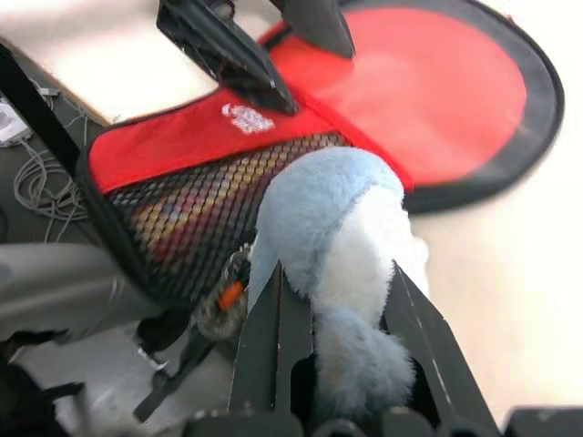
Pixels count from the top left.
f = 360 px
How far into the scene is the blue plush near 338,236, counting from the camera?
3 in
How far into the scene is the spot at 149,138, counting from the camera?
7 in
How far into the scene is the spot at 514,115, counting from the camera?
9 in
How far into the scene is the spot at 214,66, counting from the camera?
7 in
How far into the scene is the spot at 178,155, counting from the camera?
7 in
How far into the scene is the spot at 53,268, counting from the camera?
14 in
